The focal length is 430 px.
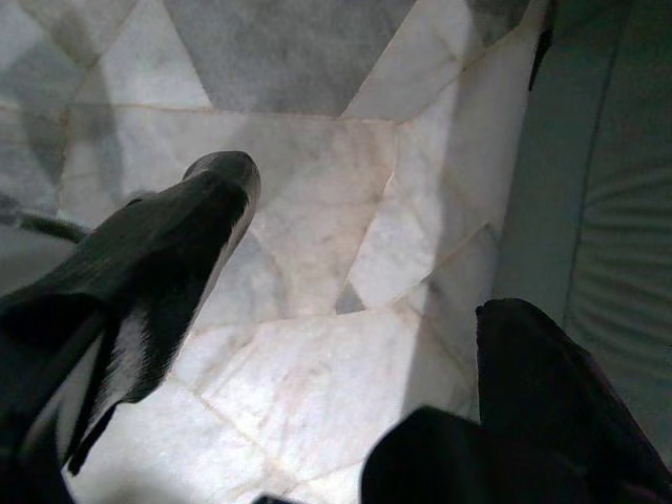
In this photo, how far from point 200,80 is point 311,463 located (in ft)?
2.03

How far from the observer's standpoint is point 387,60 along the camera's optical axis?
25.97 inches

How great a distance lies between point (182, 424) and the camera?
0.63 metres

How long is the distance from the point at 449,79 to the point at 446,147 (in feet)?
0.36

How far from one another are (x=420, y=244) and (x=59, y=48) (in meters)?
0.59

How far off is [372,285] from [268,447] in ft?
1.01

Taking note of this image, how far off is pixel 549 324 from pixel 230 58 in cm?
61.2

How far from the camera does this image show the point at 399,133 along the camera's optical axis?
0.70 metres

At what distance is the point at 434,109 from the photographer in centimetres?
70.9

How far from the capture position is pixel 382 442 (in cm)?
5.7

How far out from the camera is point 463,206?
0.75 m

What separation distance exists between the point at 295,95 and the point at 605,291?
1.536 ft

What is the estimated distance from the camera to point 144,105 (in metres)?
0.58

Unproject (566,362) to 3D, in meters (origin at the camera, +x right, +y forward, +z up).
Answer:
(0.041, 0.076, -0.020)

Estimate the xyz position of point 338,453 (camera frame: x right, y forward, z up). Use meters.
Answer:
(0.002, 0.722, -0.347)

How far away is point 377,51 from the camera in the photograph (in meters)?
0.65

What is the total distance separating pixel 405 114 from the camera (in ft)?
2.27

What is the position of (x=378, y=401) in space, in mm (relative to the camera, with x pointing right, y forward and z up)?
(71, 747, -269)
